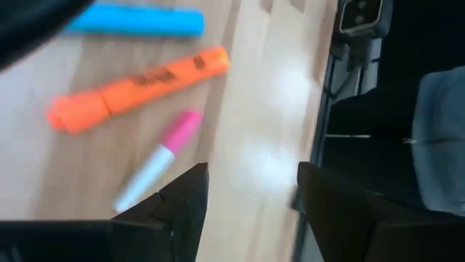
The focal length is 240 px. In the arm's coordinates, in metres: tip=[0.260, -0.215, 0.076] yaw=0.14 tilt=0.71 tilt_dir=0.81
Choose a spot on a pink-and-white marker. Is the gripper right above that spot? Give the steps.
Pink-and-white marker: at (156, 161)
Going straight down, the gripper lands at: (177, 163)
Gap right in the image ≈ -0.020 m
Gap up in the image ≈ 0.002 m
Image right, in the arm's axes = (cos(yaw), sin(yaw)) = (cos(0.14), sin(0.14)) = (0.990, 0.140)
Image up, in the arm's axes = (-sin(yaw), cos(yaw)) = (-0.140, 0.990)
Move = gap right * image right + gap up * image up = -0.020 * (0.990, 0.140) + 0.002 * (-0.140, 0.990) = (-0.020, -0.001) m
Goal = tip + move = (0.260, -0.215) + (-0.020, -0.001) = (0.240, -0.216) m
Length of the move = sqrt((-0.020)^2 + (-0.001)^2) = 0.02002 m
Lined up (within 0.02 m)? 0.02002 >= 0.02, so no
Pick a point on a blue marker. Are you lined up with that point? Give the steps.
Blue marker: at (134, 22)
Going straight down, the gripper lands at: (177, 163)
Gap right in the image ≈ -0.043 m
Gap up in the image ≈ 0.092 m
Image right, in the arm's axes = (cos(yaw), sin(yaw)) = (cos(0.14), sin(0.14)) = (0.990, 0.140)
Image up, in the arm's axes = (-sin(yaw), cos(yaw)) = (-0.140, 0.990)
Move = gap right * image right + gap up * image up = -0.043 * (0.990, 0.140) + 0.092 * (-0.140, 0.990) = (-0.055, 0.085) m
Goal = tip + move = (0.260, -0.215) + (-0.055, 0.085) = (0.205, -0.130) m
Length of the move = sqrt((-0.055)^2 + 0.085^2) = 0.101 m
Lined up (within 0.02 m)? 0.101 >= 0.02, so no
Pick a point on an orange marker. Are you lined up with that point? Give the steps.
Orange marker: at (139, 87)
Going straight down, the gripper lands at: (177, 163)
Gap right in the image ≈ -0.036 m
Gap up in the image ≈ 0.054 m
Image right, in the arm's axes = (cos(yaw), sin(yaw)) = (cos(0.14), sin(0.14)) = (0.990, 0.140)
Image up, in the arm's axes = (-sin(yaw), cos(yaw)) = (-0.140, 0.990)
Move = gap right * image right + gap up * image up = -0.036 * (0.990, 0.140) + 0.054 * (-0.140, 0.990) = (-0.043, 0.048) m
Goal = tip + move = (0.260, -0.215) + (-0.043, 0.048) = (0.217, -0.167) m
Length of the move = sqrt((-0.043)^2 + 0.048^2) = 0.064 m
Lined up (within 0.02 m)? 0.064 >= 0.02, so no
